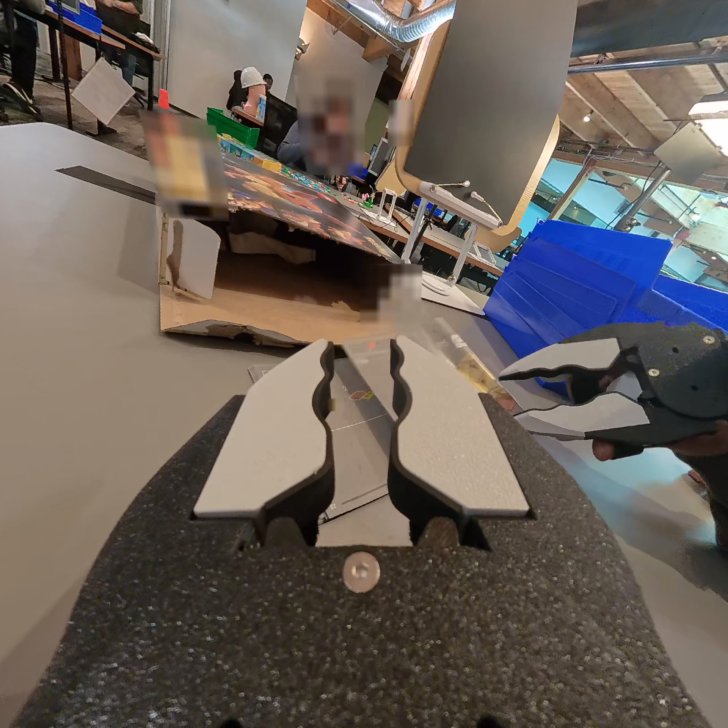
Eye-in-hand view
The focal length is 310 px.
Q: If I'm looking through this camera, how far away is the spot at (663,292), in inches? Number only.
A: 20.7
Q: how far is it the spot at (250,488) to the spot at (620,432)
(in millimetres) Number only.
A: 262
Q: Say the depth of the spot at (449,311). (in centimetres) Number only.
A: 57.4
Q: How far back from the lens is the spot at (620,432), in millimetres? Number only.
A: 221
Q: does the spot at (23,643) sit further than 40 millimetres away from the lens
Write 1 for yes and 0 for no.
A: 1
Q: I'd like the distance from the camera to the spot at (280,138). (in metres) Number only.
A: 3.109
